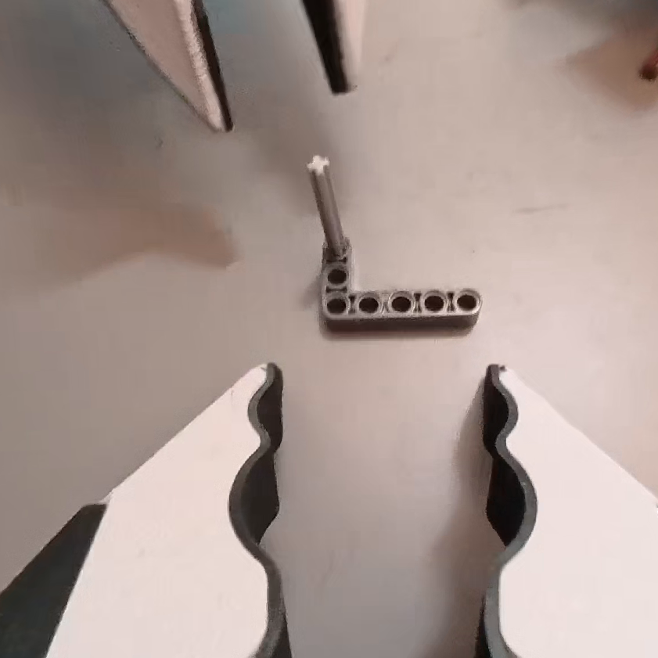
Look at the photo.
Say the depth of the spot at pixel (174, 382).
A: 0.085 m
B: 0.165 m

B: 0.165 m

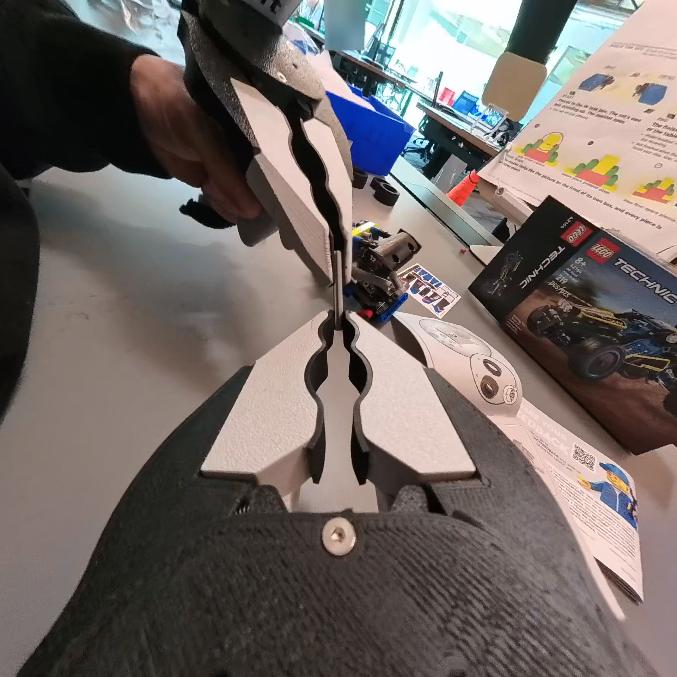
Say the depth of the spot at pixel (514, 10).
A: 7.664 m
B: 2.536 m
C: 1.459 m
D: 4.409 m

D: 4.409 m

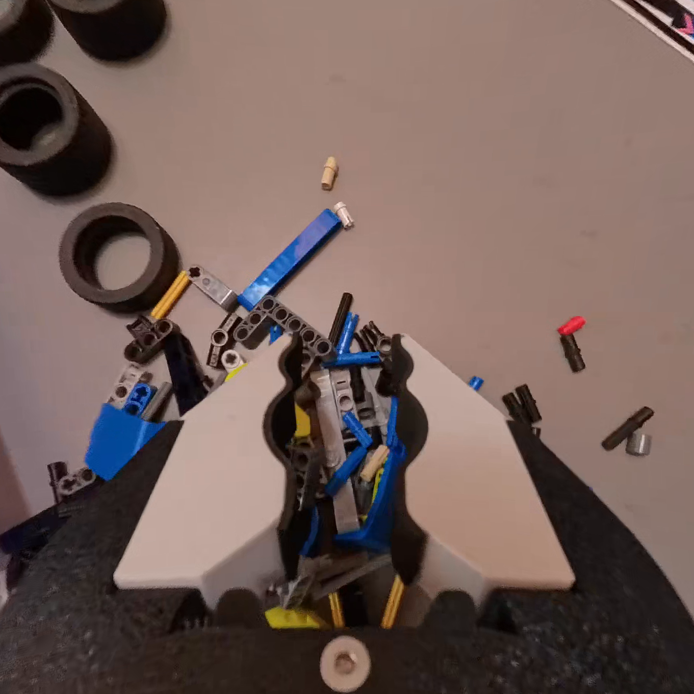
Say the depth of the spot at pixel (81, 284).
A: 0.734 m
B: 0.446 m
C: 0.271 m
D: 0.165 m

D: 0.165 m

